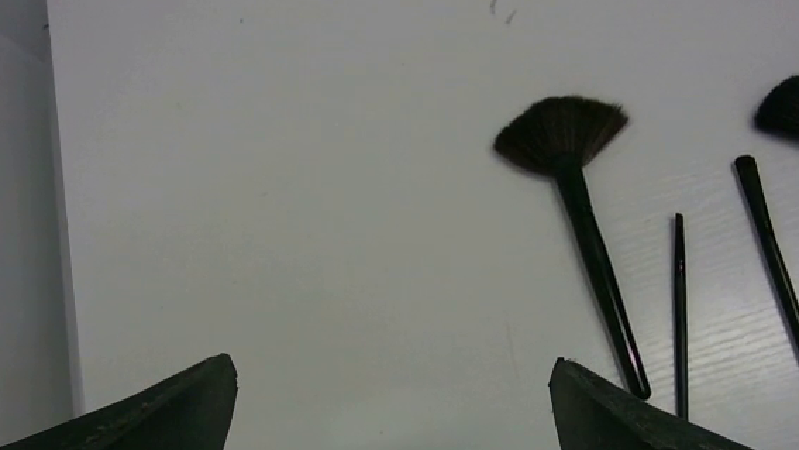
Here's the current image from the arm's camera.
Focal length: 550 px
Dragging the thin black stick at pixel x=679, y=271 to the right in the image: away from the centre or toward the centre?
away from the centre
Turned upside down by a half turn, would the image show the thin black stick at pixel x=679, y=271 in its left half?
yes
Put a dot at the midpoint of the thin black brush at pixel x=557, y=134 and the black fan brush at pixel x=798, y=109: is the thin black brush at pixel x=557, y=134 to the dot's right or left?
left
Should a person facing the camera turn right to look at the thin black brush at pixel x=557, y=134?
no
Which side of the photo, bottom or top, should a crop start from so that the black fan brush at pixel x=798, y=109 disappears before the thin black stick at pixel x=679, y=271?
top
